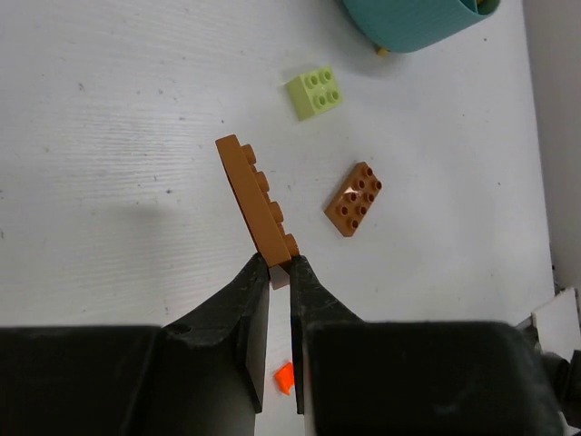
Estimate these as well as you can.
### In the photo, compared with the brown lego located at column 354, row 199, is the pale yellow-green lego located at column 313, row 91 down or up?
up

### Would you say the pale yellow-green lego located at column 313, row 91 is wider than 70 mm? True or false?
false

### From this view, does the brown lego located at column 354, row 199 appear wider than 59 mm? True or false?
false

